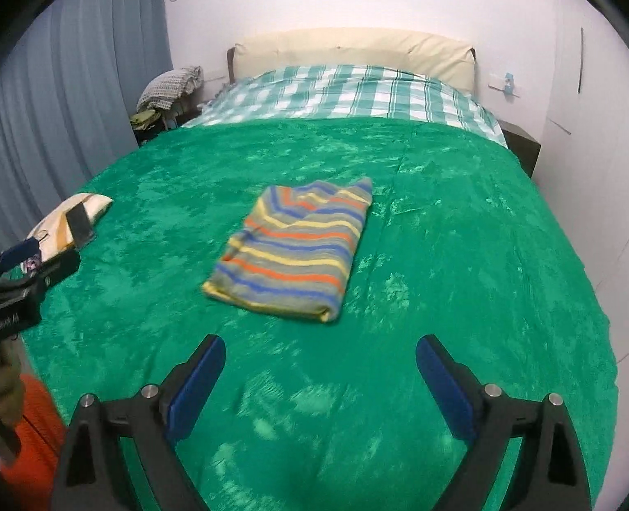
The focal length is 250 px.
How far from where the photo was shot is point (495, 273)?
0.299 m

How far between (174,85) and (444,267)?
232.3cm

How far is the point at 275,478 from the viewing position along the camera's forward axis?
0.164 m

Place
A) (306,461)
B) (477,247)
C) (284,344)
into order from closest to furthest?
(306,461)
(284,344)
(477,247)

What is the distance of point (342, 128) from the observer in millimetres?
791

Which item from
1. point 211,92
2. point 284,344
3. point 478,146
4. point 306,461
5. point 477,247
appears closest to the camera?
point 306,461

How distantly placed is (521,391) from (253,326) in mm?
330

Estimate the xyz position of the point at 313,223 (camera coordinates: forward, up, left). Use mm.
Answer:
(382, 48, 1)

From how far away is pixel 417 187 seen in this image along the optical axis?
1.546 feet

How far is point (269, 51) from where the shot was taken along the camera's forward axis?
130.4 centimetres

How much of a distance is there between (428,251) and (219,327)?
304 mm

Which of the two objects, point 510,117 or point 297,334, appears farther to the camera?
point 510,117

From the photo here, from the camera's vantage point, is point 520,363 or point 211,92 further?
point 211,92

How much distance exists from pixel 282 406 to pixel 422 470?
0.155 m

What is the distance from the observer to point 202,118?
1314 mm

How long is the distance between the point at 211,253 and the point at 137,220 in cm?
28.5

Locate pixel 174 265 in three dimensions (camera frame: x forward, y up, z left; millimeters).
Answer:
(375, -14, 232)

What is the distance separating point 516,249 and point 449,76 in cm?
134.6

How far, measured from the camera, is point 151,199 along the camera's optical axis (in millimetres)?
553

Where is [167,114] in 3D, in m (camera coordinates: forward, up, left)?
(1.742, 1.286, 1.326)

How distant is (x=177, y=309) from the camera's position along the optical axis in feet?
1.029

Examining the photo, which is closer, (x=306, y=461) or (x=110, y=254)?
(x=306, y=461)

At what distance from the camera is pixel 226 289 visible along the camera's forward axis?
31.6cm
